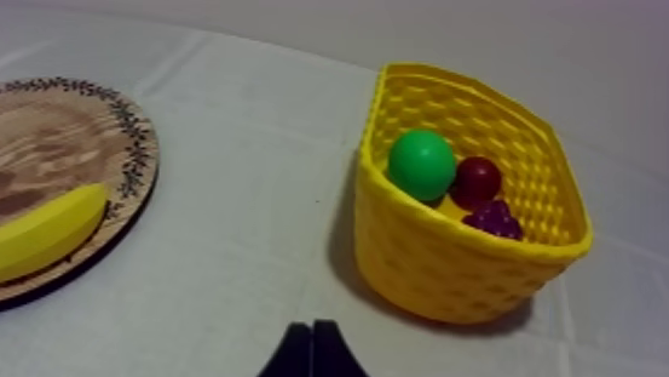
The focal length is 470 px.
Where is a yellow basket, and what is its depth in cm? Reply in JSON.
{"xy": [454, 273], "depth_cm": 28.5}
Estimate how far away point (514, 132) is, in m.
0.419
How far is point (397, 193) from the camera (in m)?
0.265
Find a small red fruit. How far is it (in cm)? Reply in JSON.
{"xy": [476, 186], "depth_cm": 42.1}
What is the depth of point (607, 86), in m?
0.560
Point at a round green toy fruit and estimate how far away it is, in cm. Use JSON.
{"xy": [422, 159], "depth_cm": 39.4}
